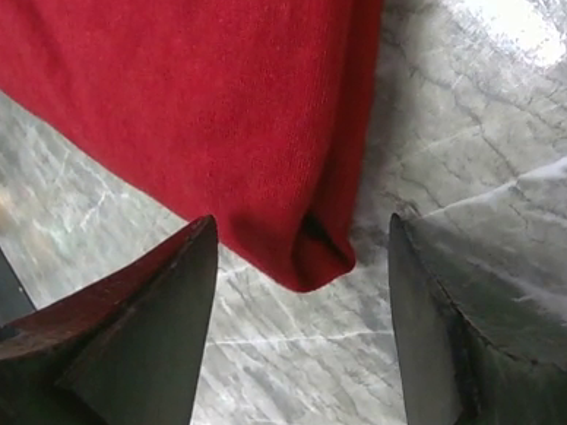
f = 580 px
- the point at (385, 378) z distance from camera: 18 cm
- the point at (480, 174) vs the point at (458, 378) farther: the point at (480, 174)
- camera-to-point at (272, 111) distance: 13 cm
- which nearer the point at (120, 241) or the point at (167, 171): the point at (167, 171)
